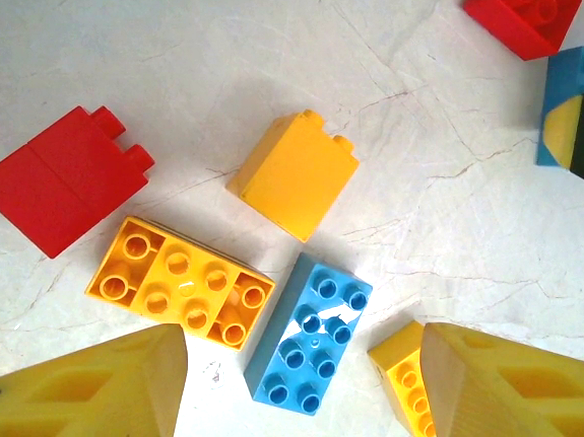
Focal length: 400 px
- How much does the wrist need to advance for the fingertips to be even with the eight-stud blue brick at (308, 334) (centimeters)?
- 5.4 cm.
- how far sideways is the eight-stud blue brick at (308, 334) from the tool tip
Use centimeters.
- Right 0.3 cm.
